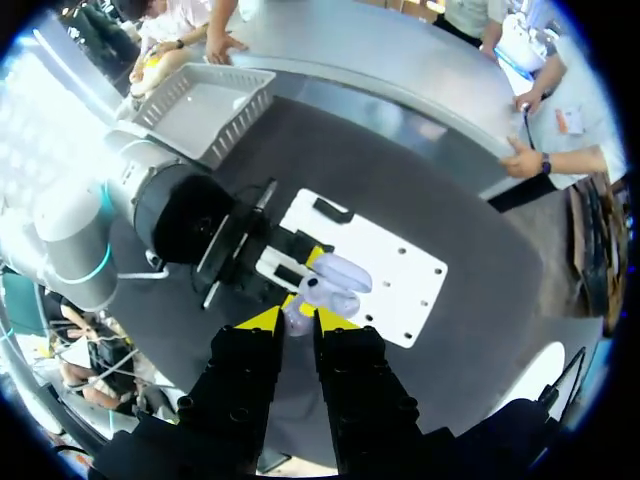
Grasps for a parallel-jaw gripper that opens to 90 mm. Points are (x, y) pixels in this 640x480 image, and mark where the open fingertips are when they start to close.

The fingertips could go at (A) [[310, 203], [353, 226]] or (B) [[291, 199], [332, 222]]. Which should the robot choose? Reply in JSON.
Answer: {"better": "A", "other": "finger_hits_object"}

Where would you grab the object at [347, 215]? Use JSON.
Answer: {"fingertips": [[326, 225], [337, 204]]}

